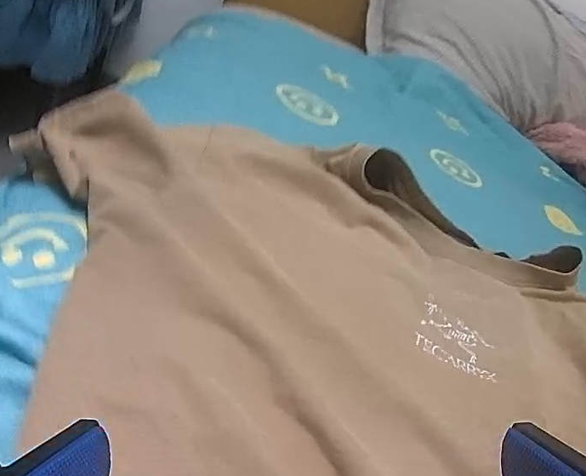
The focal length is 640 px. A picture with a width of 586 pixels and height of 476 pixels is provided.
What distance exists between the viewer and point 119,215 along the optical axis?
360 millimetres

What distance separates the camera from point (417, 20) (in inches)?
40.31

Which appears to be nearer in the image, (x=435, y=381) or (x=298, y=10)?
(x=435, y=381)

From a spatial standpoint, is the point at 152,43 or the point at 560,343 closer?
the point at 560,343

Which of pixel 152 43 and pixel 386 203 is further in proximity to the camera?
pixel 152 43

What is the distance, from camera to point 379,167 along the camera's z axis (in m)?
0.50

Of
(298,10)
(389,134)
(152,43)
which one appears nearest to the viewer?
(389,134)

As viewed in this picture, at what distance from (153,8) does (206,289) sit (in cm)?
110.6

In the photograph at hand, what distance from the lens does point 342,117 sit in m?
0.72

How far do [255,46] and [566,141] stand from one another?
1.906 ft

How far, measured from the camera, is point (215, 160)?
0.46 m

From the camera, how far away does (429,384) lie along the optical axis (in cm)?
35.5

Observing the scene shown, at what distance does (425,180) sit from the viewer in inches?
26.53

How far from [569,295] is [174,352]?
389 mm

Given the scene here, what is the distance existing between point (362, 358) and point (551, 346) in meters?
0.20

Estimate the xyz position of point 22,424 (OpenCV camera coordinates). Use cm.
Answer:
(-10.8, 7.3, 22.7)

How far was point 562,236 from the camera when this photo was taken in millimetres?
767

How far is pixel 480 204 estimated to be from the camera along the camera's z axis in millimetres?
696

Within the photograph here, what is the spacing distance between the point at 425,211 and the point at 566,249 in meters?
0.16

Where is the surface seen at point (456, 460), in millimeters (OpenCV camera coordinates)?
(84, 114, 305)

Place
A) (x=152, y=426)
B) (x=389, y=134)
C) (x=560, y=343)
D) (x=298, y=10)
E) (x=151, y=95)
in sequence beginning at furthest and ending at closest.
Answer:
1. (x=298, y=10)
2. (x=389, y=134)
3. (x=151, y=95)
4. (x=560, y=343)
5. (x=152, y=426)

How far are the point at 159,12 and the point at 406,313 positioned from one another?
1080 mm

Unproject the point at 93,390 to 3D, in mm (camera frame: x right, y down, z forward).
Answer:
(-83, 63, 250)
